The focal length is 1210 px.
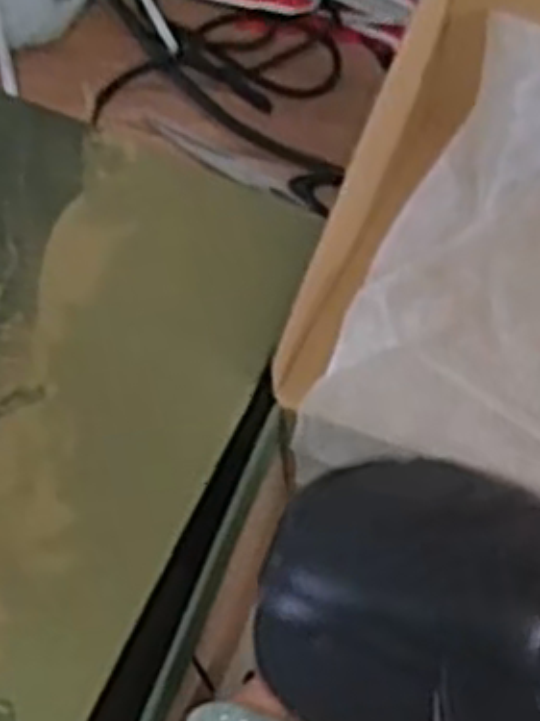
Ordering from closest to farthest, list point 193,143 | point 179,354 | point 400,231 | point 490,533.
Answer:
point 490,533, point 179,354, point 400,231, point 193,143

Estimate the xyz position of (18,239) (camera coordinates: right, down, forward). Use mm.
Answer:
(-125, -59, 623)

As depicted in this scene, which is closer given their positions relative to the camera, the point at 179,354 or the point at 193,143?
the point at 179,354

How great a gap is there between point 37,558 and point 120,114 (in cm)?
35.9

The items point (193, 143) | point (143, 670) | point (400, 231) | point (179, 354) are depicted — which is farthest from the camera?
point (193, 143)

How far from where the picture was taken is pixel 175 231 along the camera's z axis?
615mm

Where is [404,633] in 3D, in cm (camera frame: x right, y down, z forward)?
(3.4, 6.9, 29.9)

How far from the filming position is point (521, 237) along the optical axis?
0.663m

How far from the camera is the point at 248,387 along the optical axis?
1.906 ft

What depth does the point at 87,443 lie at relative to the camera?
568 mm

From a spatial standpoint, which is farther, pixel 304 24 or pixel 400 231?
pixel 304 24

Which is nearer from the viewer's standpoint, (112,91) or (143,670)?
(143,670)

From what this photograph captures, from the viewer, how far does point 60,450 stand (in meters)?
0.567

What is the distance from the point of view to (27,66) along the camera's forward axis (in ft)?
2.732

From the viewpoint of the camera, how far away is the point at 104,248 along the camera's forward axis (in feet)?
2.005

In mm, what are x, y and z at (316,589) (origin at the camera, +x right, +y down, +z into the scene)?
(12, 60, 310)

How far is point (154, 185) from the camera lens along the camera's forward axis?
62.9 cm

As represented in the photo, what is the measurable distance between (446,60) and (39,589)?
37.4 centimetres

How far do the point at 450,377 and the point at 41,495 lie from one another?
20.4 cm

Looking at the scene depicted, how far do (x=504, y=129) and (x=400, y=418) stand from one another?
196mm

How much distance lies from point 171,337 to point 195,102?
0.273 meters

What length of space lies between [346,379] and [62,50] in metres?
0.375

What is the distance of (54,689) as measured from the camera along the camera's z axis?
0.521 metres
